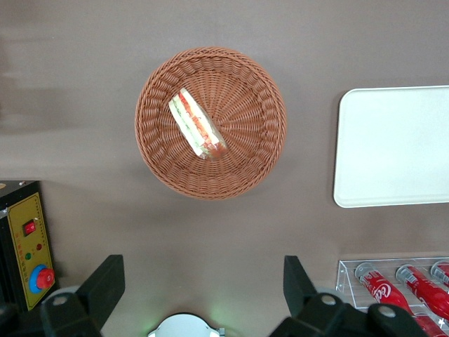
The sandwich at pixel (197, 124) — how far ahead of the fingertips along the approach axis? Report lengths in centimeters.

33.3 centimeters.

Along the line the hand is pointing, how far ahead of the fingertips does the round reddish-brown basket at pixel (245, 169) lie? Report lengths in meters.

0.420 meters.

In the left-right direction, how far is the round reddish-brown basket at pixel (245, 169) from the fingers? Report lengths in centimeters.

5.6 centimeters right.

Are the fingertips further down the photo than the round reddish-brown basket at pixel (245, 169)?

Yes.

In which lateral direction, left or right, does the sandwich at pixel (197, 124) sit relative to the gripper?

Left.

